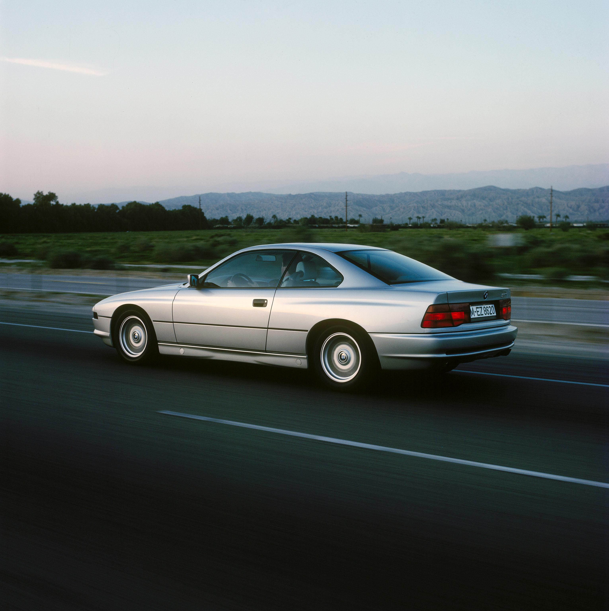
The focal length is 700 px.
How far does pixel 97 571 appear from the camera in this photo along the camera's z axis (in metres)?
3.30

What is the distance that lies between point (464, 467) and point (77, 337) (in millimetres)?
7990

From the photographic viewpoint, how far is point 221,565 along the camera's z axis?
11.1 feet

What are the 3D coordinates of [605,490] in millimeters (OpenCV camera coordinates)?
(1900, 1168, 4414)

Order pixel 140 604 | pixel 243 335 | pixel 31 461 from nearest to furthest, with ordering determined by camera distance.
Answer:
1. pixel 140 604
2. pixel 31 461
3. pixel 243 335

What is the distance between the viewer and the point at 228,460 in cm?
495

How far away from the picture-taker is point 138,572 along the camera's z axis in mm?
3293

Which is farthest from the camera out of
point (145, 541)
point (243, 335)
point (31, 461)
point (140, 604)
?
point (243, 335)

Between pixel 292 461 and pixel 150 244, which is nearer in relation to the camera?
pixel 292 461

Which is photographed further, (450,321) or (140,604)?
(450,321)

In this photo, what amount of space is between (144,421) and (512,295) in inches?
617

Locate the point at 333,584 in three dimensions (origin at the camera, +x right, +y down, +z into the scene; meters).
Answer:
(0.13, 1.28, 3.20)

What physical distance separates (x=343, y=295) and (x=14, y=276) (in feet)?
79.6

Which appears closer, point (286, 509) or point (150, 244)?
point (286, 509)

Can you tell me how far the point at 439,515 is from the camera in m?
3.98

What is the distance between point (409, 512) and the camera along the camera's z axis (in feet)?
13.2

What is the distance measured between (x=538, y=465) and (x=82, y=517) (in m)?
3.04

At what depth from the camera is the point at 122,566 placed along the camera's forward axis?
132 inches

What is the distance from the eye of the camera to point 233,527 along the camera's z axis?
3.82m

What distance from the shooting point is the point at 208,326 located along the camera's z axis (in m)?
7.89

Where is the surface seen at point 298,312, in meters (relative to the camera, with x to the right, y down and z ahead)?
(-0.07, 0.07, 7.25)

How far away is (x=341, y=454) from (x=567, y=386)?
3.79 meters

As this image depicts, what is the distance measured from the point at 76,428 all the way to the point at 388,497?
9.15 feet
